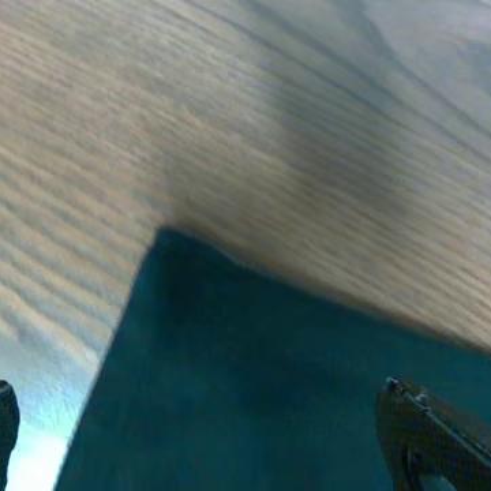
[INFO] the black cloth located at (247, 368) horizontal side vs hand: right
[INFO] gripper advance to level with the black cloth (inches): 3.7
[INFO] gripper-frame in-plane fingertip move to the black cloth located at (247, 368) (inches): 0.9 to the right, 2.9 down
